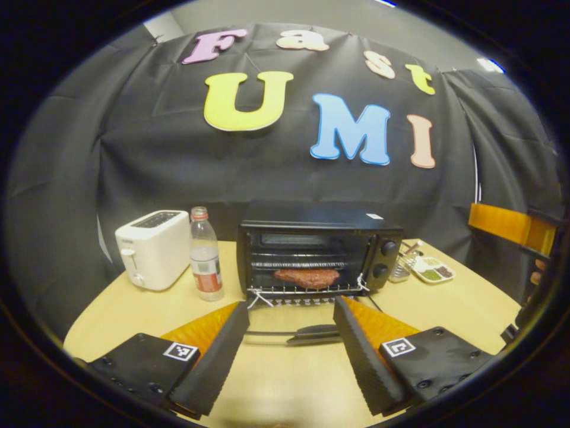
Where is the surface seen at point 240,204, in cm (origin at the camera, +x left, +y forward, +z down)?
(16.4, 68.0, -3.9)

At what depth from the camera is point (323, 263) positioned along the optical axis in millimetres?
487

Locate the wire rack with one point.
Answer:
(307,295)

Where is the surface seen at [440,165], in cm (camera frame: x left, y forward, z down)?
(-83.7, 73.3, -30.3)

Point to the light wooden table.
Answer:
[456,303]

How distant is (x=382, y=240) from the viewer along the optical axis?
1.187 feet

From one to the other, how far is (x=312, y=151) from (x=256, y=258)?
467 mm

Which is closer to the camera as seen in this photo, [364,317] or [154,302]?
[364,317]

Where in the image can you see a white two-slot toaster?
(154, 249)

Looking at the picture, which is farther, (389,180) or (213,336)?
(389,180)

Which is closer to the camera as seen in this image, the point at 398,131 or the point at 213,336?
the point at 213,336

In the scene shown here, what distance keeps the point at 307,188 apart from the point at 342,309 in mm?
608

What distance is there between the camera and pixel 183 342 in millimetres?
69

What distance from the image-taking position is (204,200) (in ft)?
2.15

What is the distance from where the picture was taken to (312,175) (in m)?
0.69

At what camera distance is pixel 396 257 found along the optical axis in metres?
0.38

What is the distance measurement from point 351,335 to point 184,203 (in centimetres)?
71.0

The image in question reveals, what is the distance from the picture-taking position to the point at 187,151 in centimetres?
59.7

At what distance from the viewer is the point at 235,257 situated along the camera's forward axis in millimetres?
595

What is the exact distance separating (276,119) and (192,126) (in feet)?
1.03
